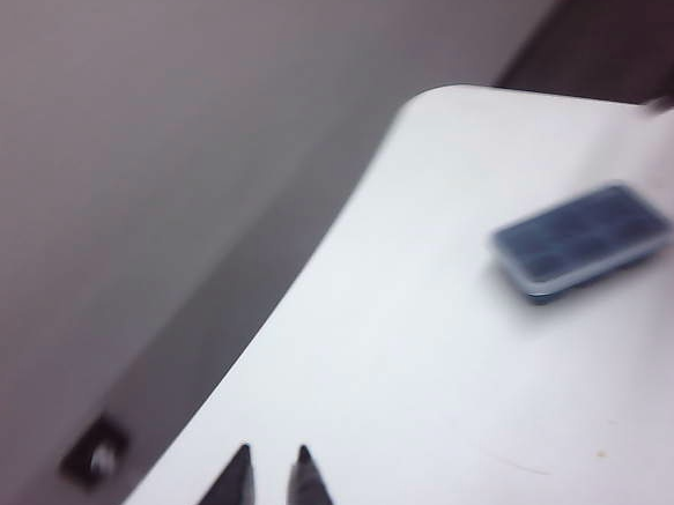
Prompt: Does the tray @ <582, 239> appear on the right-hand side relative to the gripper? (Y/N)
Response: Y

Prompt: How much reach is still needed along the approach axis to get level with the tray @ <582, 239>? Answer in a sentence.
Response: Measured along the approach axis, the fingertips are short of the tray @ <582, 239> by 27.6 centimeters.

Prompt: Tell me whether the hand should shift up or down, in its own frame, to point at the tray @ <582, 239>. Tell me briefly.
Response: Shift down.

